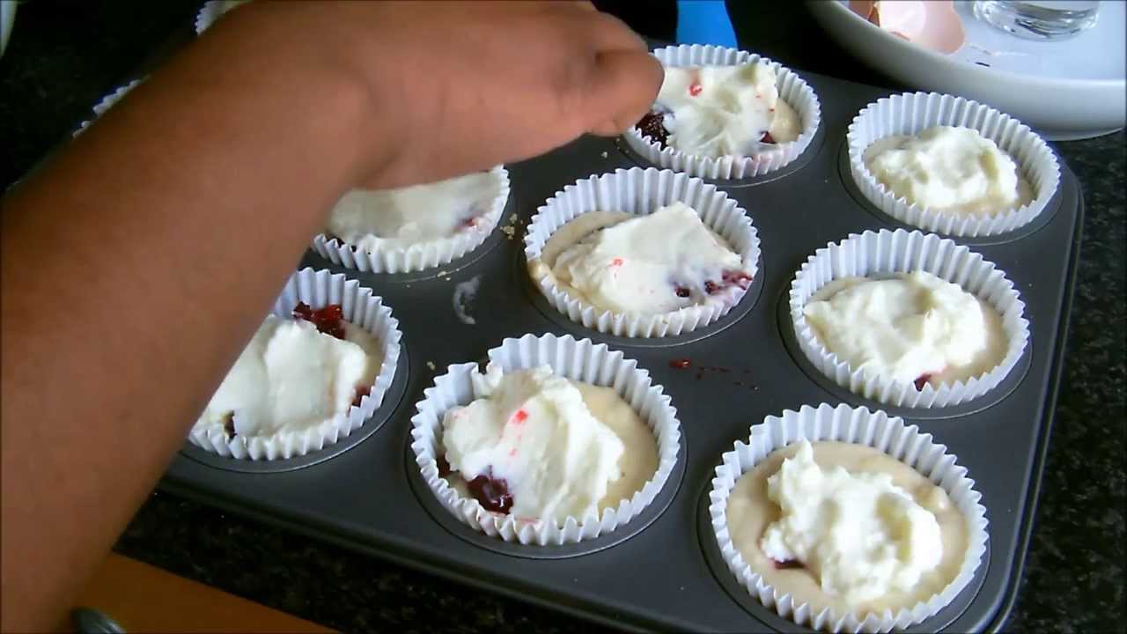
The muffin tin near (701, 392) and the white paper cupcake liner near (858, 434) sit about 4.3 cm from each other.
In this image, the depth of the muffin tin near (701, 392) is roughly 43.4 cm.
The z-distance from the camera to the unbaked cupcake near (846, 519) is 40.2 cm.
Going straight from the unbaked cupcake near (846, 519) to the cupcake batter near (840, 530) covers 0.5 cm.
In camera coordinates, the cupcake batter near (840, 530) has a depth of 39.8 cm.
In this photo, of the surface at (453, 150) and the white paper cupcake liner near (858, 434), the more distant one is the white paper cupcake liner near (858, 434).
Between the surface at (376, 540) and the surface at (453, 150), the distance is 10.6 cm.
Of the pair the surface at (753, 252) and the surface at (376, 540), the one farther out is the surface at (753, 252).
